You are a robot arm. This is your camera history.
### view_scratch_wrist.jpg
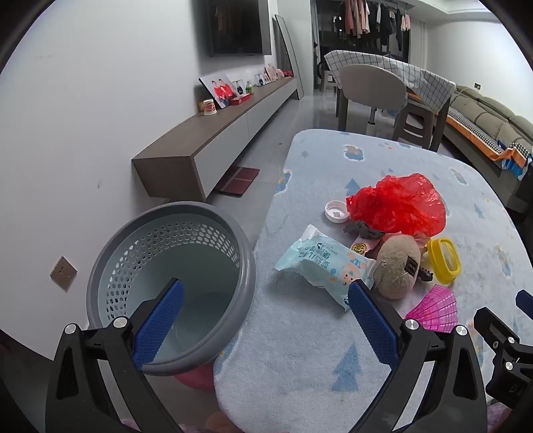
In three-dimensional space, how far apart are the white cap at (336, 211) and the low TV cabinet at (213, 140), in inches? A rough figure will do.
24
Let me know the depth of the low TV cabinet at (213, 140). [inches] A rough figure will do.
29
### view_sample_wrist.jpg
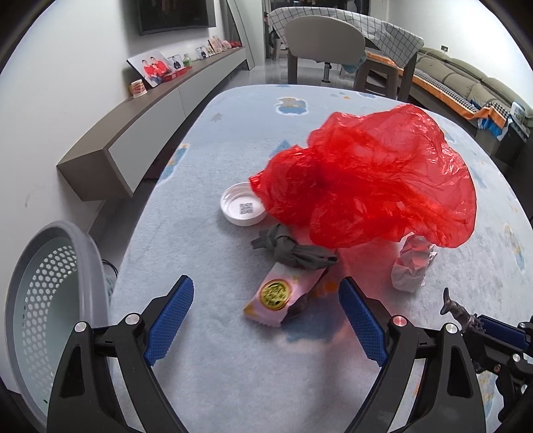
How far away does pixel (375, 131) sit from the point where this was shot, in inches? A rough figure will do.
3
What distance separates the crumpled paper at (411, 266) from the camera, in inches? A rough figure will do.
4
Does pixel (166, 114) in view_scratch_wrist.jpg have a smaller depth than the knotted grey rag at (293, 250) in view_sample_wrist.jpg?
No.
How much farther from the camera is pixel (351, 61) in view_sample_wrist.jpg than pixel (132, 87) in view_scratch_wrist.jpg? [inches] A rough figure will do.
4
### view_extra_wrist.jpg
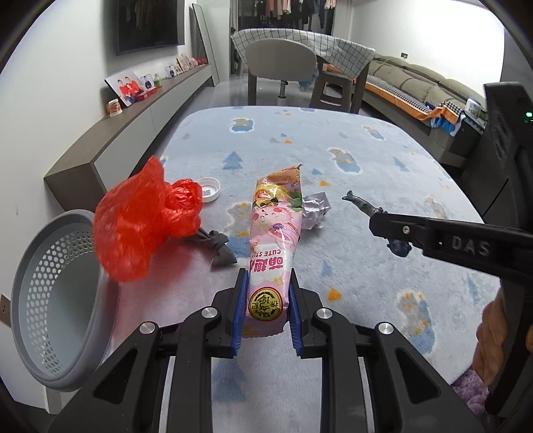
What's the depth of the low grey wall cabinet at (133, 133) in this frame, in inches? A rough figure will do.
27
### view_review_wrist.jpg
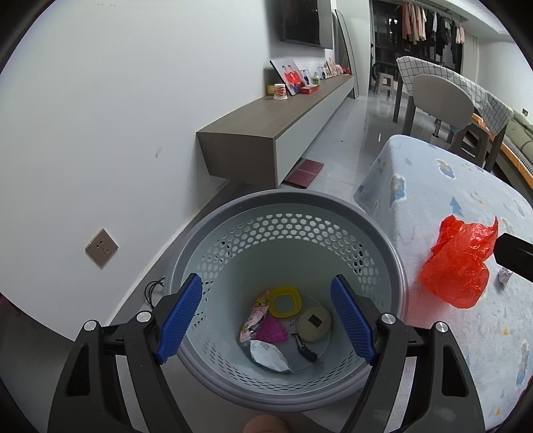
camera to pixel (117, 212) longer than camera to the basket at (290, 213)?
Yes.
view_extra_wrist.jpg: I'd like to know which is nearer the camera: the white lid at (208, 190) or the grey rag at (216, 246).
grey rag
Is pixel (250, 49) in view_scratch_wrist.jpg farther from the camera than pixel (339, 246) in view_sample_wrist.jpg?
Yes.
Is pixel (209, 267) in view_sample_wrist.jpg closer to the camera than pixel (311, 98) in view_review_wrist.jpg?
Yes.
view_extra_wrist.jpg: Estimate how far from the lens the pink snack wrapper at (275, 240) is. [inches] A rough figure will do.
5
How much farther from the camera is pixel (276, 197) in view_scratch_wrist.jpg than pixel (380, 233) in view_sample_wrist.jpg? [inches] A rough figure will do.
9
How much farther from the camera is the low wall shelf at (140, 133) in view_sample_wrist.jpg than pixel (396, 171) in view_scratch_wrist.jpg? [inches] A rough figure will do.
6
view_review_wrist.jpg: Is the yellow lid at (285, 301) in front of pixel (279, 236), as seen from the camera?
No.
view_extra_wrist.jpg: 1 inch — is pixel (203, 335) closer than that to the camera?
No.
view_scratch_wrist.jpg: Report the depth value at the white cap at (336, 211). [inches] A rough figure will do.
12
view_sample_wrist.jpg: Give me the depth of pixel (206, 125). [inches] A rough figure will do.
11
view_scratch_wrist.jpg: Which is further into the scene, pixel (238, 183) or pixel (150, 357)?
pixel (238, 183)
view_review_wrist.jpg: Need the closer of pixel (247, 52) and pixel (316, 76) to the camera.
pixel (247, 52)
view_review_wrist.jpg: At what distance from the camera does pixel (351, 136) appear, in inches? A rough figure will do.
56
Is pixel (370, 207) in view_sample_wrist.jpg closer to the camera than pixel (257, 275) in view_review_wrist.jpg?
Yes.
